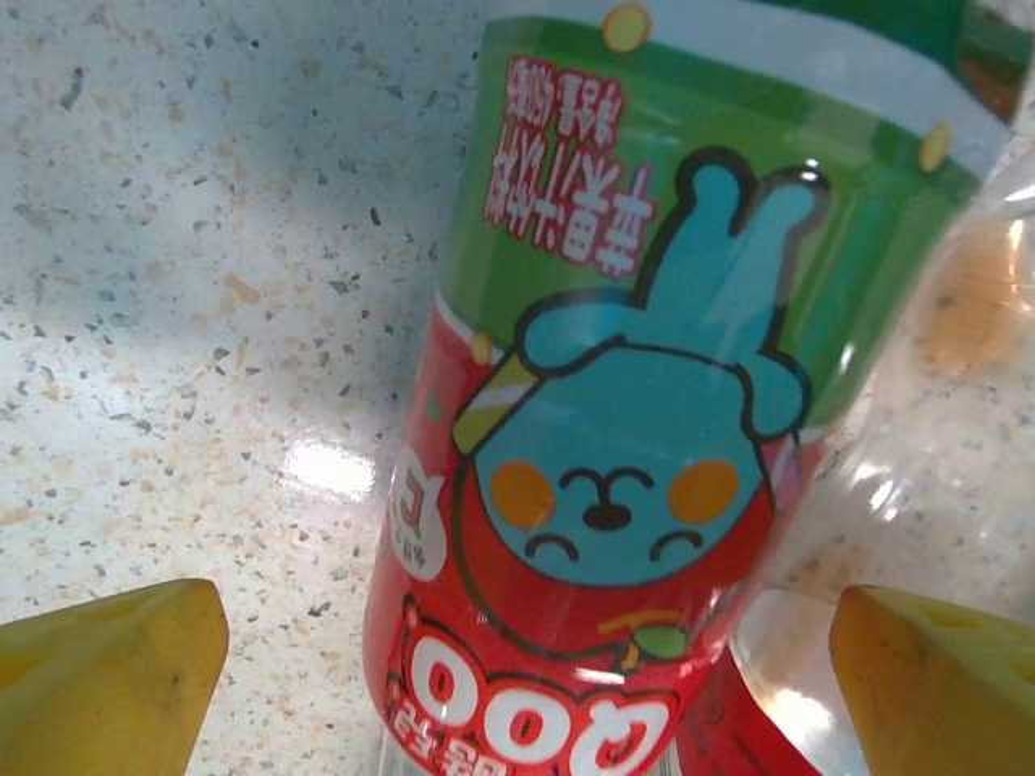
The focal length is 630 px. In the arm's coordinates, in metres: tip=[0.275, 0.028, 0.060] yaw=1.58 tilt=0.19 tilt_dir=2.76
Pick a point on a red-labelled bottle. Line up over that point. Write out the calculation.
Red-labelled bottle: at (582, 487)
Going straight down, the gripper lands at: (525, 618)
Gap right in the image ≈ 0.005 m
Gap up in the image ≈ 0.027 m
Image right, in the arm's axes = (cos(yaw), sin(yaw)) = (cos(1.58), sin(1.58)) = (-0.009, 1.000)
Image up, in the arm's axes = (-sin(yaw), cos(yaw)) = (-1.000, -0.009)
Move = gap right × image right + gap up × image up = 0.005 × (-0.009, 1.000) + 0.027 × (-1.000, -0.009) = (-0.027, 0.005) m
New position = tip + move = (0.275, 0.028) + (-0.027, 0.005) = (0.248, 0.033) m
Length of the move = √((-0.027)² + 0.005²) = 0.027 m
Lined up to begin with (within 0.02 m)? 0.027 ≥ 0.02, so no
